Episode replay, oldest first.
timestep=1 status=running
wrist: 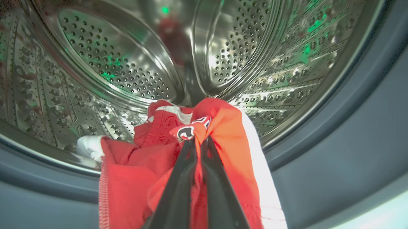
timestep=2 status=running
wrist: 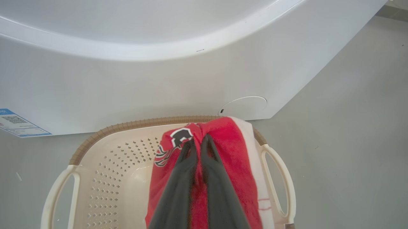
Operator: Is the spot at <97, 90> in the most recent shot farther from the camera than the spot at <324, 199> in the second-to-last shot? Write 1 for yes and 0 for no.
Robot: 1
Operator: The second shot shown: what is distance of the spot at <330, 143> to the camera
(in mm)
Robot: 481 millimetres
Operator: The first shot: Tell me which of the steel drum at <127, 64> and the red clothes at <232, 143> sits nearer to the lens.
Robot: the red clothes
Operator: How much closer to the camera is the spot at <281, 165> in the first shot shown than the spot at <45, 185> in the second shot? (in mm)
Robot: 162 millimetres
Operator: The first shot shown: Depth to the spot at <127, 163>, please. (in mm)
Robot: 167 millimetres
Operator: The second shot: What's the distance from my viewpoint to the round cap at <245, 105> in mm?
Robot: 349 millimetres
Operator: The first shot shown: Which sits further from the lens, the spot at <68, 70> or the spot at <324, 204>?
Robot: the spot at <68, 70>
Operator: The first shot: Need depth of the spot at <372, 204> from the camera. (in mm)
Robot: 87 millimetres
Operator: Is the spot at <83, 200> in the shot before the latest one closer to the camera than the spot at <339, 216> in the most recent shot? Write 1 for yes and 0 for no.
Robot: 1
